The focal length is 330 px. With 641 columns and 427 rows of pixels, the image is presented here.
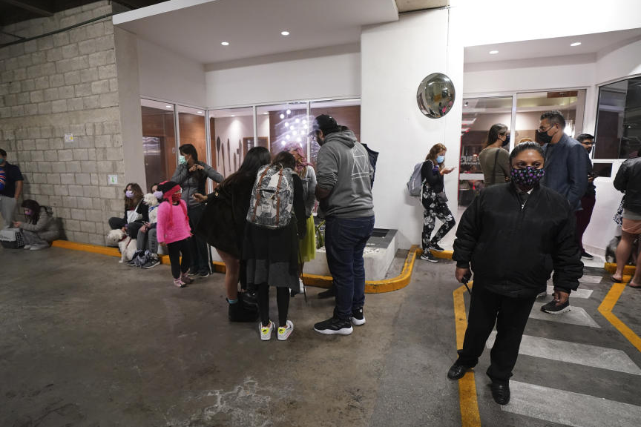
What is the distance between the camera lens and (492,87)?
6.06 meters

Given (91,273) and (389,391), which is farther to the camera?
(91,273)

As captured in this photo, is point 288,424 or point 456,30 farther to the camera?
point 456,30

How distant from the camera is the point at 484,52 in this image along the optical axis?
544cm

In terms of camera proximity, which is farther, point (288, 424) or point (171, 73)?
point (171, 73)

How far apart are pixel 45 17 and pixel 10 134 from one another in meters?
2.58

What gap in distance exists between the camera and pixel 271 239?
9.21ft

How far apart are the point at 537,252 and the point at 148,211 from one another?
5015mm

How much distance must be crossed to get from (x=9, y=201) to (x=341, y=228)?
7.44 m

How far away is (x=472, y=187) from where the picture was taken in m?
6.37

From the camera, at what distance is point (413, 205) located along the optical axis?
18.7ft

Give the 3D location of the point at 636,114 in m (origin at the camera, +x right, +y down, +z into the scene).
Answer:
(4.72, -1.48, 5.00)

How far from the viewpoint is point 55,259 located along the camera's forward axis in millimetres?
5734

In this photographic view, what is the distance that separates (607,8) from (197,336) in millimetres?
6653

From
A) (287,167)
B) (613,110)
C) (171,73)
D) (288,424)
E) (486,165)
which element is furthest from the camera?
(171,73)

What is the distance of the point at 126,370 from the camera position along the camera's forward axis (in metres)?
2.68

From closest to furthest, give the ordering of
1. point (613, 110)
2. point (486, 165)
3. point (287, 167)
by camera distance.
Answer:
point (287, 167)
point (486, 165)
point (613, 110)

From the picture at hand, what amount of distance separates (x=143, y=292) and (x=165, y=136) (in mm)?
3878

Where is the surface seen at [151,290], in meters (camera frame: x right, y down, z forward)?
(-2.20, 1.01, 4.29)

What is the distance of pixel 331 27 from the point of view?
18.1 feet

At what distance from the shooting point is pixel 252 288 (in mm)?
3340

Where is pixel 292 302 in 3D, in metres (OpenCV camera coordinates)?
(-0.33, 1.04, 3.90)

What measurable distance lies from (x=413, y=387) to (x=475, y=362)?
497 millimetres
